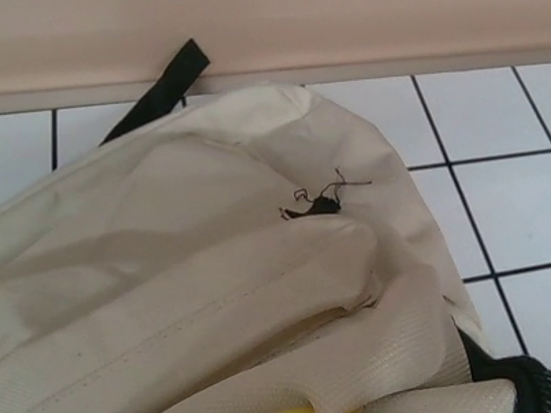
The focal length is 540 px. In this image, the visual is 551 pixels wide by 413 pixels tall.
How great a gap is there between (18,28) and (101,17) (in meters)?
0.06

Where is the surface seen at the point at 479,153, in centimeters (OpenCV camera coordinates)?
(16.8, -4.3, 43.7)

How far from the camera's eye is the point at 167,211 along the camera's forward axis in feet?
1.08

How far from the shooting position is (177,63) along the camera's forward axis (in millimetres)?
453

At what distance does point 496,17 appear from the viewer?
1.589 ft

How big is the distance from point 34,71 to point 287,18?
205 millimetres

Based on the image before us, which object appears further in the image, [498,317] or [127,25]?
[127,25]

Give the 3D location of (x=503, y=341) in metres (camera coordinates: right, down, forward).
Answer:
(0.156, 0.092, 0.353)

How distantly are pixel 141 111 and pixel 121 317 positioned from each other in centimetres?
20.8

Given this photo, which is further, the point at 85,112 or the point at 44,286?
the point at 85,112

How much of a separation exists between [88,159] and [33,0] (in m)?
0.13

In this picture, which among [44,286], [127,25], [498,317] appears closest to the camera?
[44,286]

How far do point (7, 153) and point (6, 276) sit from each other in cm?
13.2

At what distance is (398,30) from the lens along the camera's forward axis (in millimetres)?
477

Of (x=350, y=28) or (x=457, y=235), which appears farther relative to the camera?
(x=350, y=28)

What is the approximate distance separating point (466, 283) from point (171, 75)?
0.28 meters

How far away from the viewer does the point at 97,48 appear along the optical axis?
44.0 centimetres

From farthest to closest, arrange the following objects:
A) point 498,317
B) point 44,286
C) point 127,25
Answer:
point 127,25, point 498,317, point 44,286

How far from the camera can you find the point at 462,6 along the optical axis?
1.535 ft

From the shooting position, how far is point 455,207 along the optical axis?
1.339 ft

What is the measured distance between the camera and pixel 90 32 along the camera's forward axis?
1.404ft

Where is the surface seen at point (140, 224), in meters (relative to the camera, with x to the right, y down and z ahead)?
(-0.080, 0.011, 0.328)

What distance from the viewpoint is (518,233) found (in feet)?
1.31
